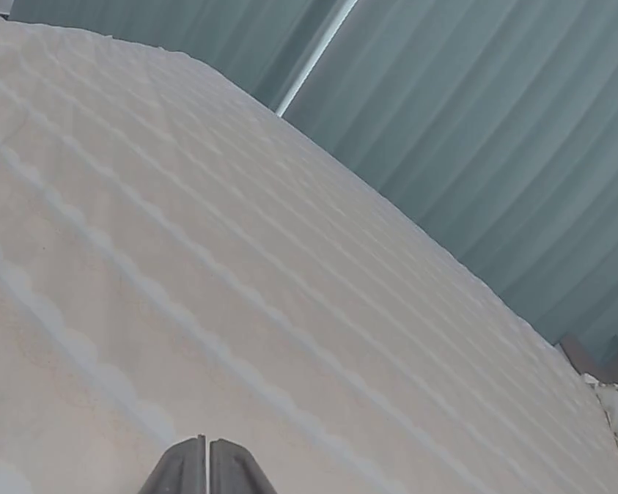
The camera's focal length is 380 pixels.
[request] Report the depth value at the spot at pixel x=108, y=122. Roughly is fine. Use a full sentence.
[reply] From where the picture was taken, the spot at pixel x=108, y=122 is about 0.39 metres away.
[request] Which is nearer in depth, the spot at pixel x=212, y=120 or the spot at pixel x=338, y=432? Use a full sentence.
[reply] Of the spot at pixel x=212, y=120 and the spot at pixel x=338, y=432, the one in front from the camera's view is the spot at pixel x=338, y=432.
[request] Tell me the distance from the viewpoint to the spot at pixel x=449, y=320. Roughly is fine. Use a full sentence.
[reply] The distance from the camera to the spot at pixel x=449, y=320 comes out to 0.63 metres.
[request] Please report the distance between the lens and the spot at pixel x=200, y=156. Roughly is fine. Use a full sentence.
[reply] From the viewpoint of this photo, the spot at pixel x=200, y=156 is 0.48 metres away.
